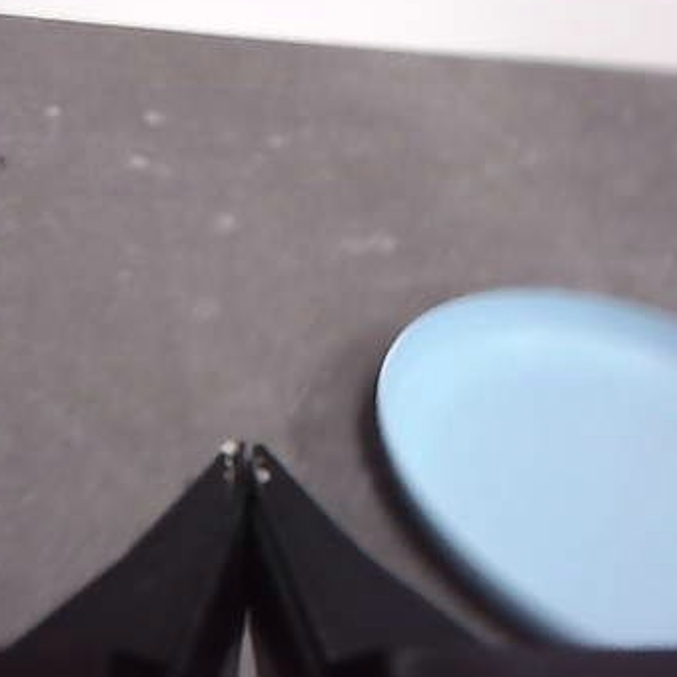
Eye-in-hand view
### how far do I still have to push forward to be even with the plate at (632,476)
187 millimeters.

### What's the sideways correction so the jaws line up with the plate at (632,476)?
Right 148 millimeters.

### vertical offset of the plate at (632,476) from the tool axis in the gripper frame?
Down 116 millimeters.

